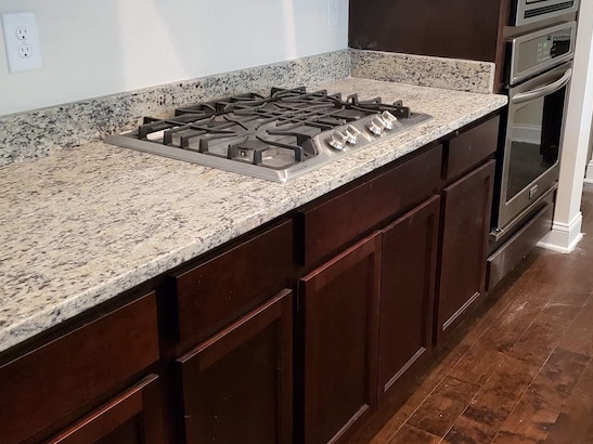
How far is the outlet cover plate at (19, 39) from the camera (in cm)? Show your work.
Edge pixels: (18, 12), (26, 71)
Physical size ≈ 13.2 cm
Size in pixels = √((26 - 18)² + (71 - 12)²) = 60 px
Focal length ≈ 700 px
Depth = focal length × physical size / size in pixels = 700 × 13.2 / 60 = 154.0 cm
